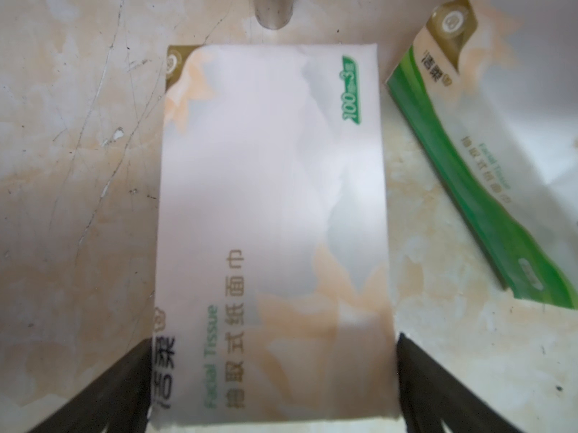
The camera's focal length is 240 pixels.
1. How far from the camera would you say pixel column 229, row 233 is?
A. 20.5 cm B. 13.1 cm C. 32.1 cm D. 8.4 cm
D.
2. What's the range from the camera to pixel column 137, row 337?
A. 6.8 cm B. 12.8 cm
B.
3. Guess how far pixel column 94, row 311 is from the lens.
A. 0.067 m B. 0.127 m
B.
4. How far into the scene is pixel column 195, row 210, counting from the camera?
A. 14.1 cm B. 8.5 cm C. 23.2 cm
B.
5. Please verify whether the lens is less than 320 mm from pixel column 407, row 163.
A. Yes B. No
A.
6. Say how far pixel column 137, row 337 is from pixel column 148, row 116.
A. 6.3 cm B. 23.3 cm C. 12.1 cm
C.
